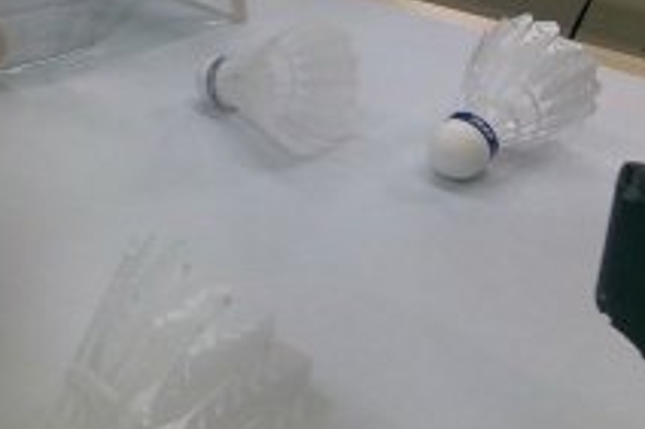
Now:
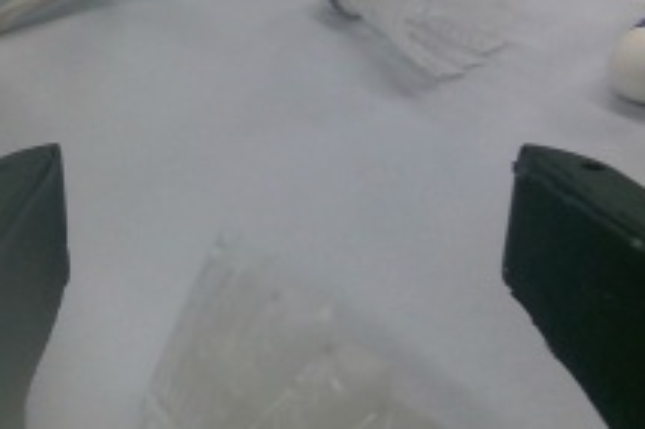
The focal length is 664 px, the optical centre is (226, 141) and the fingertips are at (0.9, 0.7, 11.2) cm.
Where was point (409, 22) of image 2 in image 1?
[275, 115]
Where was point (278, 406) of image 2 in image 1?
[187, 349]
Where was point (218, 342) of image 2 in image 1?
[137, 310]
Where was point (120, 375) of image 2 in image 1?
[34, 376]
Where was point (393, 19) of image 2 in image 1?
[263, 109]
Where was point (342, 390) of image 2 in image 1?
[237, 333]
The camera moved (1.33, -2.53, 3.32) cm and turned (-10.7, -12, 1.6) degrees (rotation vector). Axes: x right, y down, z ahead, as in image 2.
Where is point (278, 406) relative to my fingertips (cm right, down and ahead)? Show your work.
In image 1: (187, 349)
Lens distortion: small
With the camera's turn undone = (187, 349) rotated by (10.7, 12, -1.6) degrees = (330, 219)
Shift in y = 219 − 406 = -187 px
Pixels from centre = 219 − 141 = 78 px
Depth = (focal length × move down − pixels from centre × move ahead) ÷ shift = (664 × (-2.53) − 78 × 3.32) ÷ (-187) = (-1679.92 − 258.96) ÷ (-187) = -1938.88 ÷ (-187) = 10.4 cm
Right of the camera = (x − centre x) × depth ÷ focal length = (278 − 226) × 10.4 ÷ 664 = 0.8 cm
Down from the camera = (y − centre y) × depth ÷ focal length = (406 − 141) × 10.4 ÷ 664 = 4.2 cm
From the fingertips = (right, down, depth) − fingertips = (0.8, 4.2, 10.4) − (0.9, 0.7, 11.2) = (-0.1, 3.5, -0.8) cm
Is that point where the fingertips would close? no
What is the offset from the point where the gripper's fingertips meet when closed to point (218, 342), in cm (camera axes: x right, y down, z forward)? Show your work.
In image 1: (137, 310)
Lens distortion: small
With the camera's turn undone = (137, 310) rotated by (10.7, 12, -1.6) degrees = (281, 182)
Shift in y = 182 − 342 = -160 px
Pixels from centre = 182 − 141 = 41 px
Depth = (focal length × move down − pixels from centre × move ahead) ÷ shift = (664 × (-2.53) − 41 × 3.32) ÷ (-160) = (-1679.92 − 136.12) ÷ (-160) = -1816.04 ÷ (-160) = 11.4 cm
Right of the camera = (x − centre x) × depth ÷ focal length = (218 − 226) × 11.4 ÷ 664 = -0.1 cm
Down from the camera = (y − centre y) × depth ÷ focal length = (342 − 141) × 11.4 ÷ 664 = 3.5 cm
From the fingertips = (right, down, depth) − fingertips = (-0.1, 3.5, 11.4) − (0.9, 0.7, 11.2) = (-1.0, 2.8, 0.2) cm
Is that point where the fingertips would close? no
